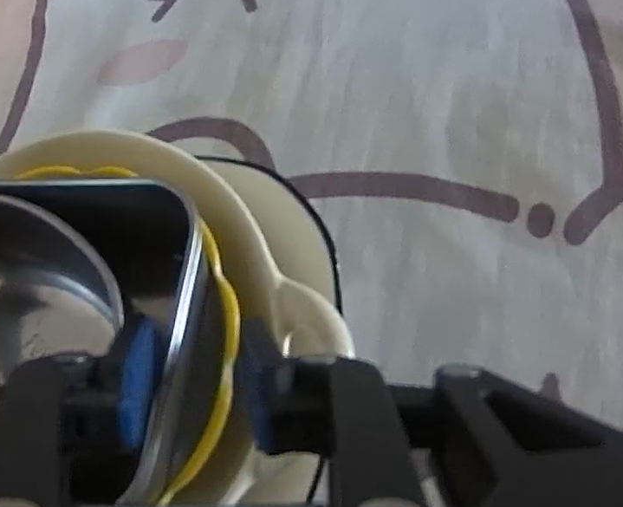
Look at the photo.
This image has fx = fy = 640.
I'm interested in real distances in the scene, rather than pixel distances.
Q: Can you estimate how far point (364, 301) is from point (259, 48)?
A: 149 millimetres
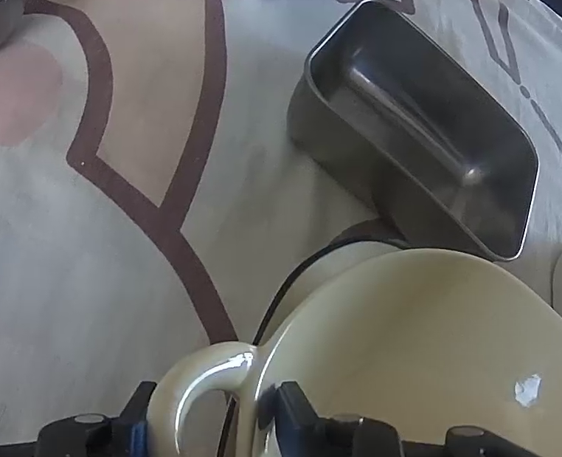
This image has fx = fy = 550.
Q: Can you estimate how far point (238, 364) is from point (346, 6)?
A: 287 millimetres
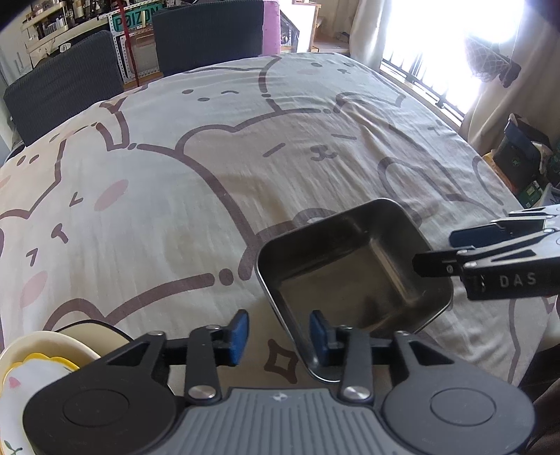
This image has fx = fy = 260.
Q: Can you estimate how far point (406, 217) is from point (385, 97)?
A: 358 millimetres
